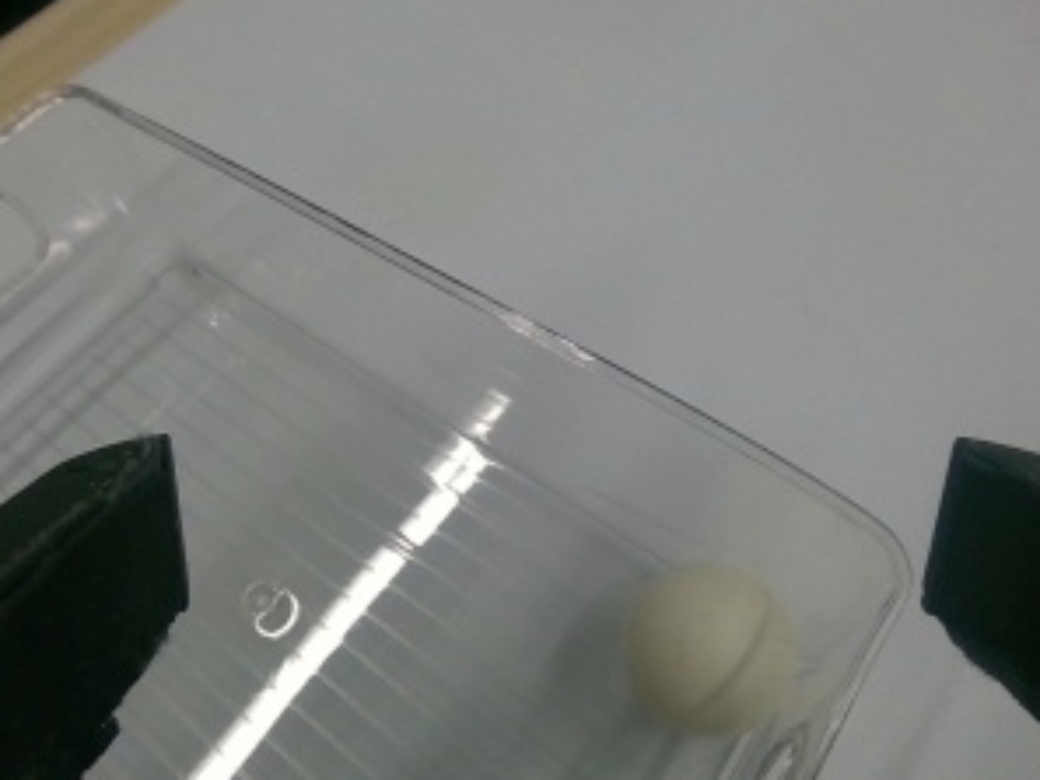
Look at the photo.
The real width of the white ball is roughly 1.4 inches.
